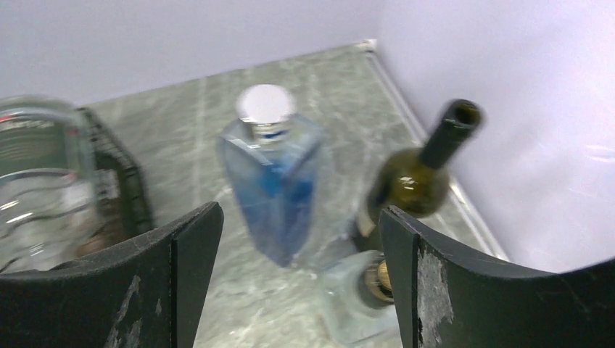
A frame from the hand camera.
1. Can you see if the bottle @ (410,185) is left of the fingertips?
no
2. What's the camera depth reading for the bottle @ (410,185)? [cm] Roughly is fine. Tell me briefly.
About 29 centimeters.
